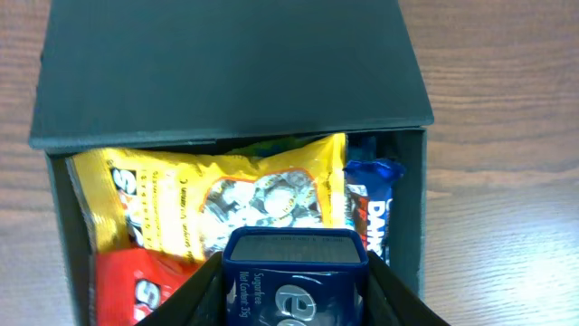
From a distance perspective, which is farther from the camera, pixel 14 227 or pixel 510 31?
pixel 510 31

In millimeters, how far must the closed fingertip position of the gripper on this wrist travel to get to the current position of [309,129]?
77

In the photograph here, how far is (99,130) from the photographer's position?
0.441 feet

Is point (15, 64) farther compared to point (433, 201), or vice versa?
point (433, 201)

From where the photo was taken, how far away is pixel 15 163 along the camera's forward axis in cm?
20.1

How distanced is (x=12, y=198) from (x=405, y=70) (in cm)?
27.5

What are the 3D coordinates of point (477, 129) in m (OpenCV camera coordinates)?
(0.167, -0.031, 0.262)

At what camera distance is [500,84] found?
0.853 feet

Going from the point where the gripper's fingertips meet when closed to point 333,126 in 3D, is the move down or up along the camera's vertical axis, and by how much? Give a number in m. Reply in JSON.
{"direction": "up", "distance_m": 0.053}

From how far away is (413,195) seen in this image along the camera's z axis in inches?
7.08

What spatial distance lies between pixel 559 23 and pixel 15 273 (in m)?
0.488

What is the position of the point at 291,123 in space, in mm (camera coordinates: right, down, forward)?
(0, -20, 150)

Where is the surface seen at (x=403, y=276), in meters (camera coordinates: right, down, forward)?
(0.075, 0.076, 0.196)

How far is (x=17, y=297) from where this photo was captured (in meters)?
0.213

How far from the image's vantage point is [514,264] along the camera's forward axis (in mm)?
291

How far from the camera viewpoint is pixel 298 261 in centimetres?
7.5

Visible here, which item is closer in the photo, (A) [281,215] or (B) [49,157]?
(B) [49,157]

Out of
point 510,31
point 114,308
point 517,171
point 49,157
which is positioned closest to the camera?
point 49,157

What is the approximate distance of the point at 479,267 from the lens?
0.284 metres

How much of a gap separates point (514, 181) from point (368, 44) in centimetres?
21.5

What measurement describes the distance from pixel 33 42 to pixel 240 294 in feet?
0.747

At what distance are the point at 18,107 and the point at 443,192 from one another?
335 millimetres

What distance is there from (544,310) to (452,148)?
0.212 meters

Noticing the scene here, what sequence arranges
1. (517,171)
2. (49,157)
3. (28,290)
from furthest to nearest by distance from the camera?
(517,171) > (28,290) > (49,157)

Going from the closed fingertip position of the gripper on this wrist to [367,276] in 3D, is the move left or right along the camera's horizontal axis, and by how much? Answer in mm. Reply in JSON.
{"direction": "right", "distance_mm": 21}

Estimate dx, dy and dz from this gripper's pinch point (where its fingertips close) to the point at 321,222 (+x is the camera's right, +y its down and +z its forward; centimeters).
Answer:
(2.0, 0.4, 9.4)

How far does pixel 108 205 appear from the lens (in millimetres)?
168
